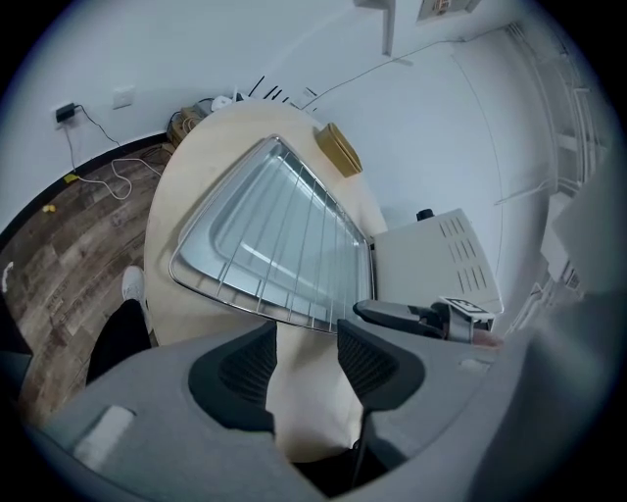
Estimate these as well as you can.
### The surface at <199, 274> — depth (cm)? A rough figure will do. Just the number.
10

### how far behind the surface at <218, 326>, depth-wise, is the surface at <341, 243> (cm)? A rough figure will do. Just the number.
19

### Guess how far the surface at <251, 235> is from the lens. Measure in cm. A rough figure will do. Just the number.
14

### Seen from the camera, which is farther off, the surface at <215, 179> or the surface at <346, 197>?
surface at <346, 197>

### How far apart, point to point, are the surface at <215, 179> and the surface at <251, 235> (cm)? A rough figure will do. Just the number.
7

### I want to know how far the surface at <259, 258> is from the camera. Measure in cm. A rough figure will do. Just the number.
14

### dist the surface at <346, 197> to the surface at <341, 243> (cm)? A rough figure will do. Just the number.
17

